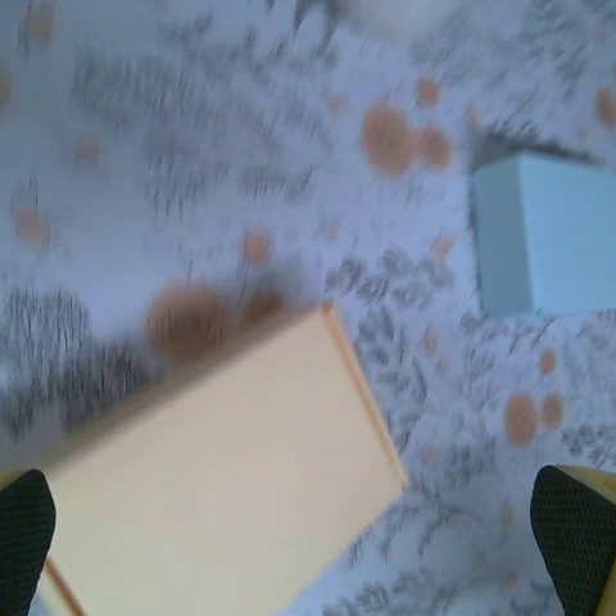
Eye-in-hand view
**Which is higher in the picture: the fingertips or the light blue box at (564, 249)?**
In the picture, the light blue box at (564, 249) appears higher than the fingertips.

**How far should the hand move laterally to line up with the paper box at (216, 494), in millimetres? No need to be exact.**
Best guess: 28 mm left.

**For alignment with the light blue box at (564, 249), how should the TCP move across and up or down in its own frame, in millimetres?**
Move 185 mm right and 37 mm down.

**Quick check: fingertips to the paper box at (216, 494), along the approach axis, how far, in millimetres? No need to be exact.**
75 mm along the approach axis.

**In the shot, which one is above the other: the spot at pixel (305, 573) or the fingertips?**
In the shot, the fingertips are above the spot at pixel (305, 573).

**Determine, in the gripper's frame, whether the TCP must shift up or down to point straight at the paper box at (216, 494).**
Move down.

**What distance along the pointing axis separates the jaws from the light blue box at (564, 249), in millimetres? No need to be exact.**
Approximately 245 mm.

